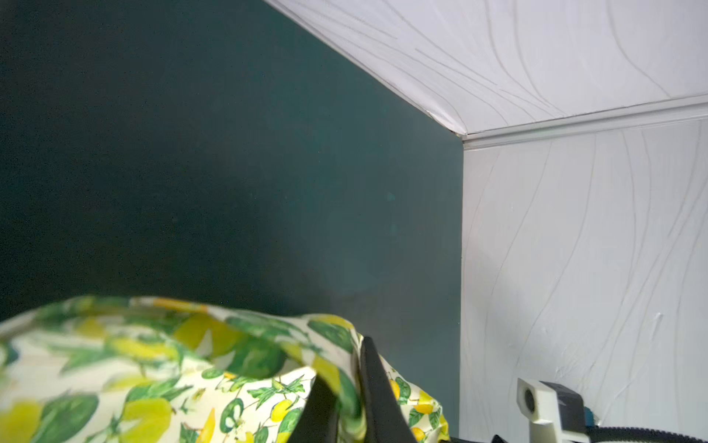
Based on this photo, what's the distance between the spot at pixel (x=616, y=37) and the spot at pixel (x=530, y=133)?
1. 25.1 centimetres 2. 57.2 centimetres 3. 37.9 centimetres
1
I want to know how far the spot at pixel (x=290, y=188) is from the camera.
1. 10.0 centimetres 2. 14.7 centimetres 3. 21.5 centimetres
3
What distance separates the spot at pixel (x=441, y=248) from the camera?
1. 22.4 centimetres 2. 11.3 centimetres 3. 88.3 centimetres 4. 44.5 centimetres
4
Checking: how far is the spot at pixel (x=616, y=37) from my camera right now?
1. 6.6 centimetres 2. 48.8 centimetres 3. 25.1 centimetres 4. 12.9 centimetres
3
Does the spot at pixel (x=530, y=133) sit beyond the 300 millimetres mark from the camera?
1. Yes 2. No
1
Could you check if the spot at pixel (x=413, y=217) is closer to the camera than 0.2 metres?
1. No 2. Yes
1
